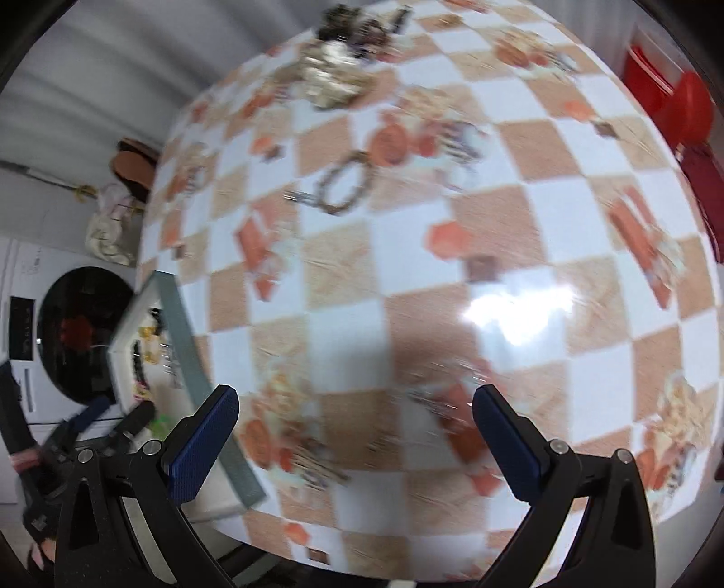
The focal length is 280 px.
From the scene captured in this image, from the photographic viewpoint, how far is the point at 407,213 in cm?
20.4

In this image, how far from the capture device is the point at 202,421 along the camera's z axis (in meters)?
0.08

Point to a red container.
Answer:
(674, 104)

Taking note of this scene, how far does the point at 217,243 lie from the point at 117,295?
86.8cm

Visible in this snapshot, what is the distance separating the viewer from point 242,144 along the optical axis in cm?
29.5

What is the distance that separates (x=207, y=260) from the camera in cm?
28.6

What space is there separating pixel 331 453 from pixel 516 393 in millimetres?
150

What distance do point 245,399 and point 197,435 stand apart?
18.7cm

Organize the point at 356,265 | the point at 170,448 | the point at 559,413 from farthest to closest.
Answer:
the point at 356,265
the point at 559,413
the point at 170,448

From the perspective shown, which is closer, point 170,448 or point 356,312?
point 170,448

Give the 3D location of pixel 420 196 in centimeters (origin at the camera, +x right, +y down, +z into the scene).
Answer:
(5.1, -8.7, 20.2)

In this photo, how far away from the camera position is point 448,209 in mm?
192

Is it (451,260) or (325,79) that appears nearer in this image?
(451,260)

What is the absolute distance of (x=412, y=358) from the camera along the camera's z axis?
0.19 meters

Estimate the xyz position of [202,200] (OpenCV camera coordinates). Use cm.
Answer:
(-20.1, -14.3, 30.8)

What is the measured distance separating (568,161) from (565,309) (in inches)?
4.95

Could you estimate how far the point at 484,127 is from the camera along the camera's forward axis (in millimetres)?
185

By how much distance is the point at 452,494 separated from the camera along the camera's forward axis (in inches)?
6.52
